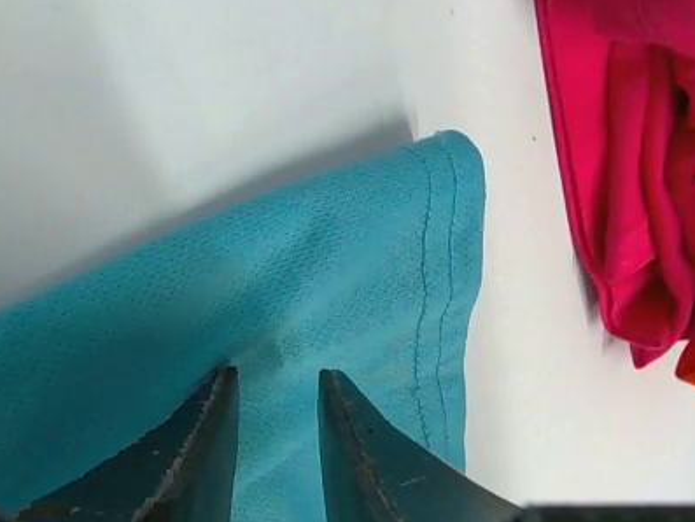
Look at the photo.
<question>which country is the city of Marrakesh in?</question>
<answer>Morocco</answer>
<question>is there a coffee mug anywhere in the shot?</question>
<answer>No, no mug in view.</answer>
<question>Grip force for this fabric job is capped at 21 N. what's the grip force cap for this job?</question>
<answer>The grip force is capped at 21 N.</answer>
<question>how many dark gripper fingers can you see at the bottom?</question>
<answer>There are two gripper fingers in view.</answer>
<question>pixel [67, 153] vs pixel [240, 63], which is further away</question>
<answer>Pixel [240, 63] is farther.</answer>
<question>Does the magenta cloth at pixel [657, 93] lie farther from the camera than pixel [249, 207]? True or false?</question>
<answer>True.</answer>
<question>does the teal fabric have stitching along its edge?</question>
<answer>Yes, stitch lines run along the hem of the teal fabric.</answer>
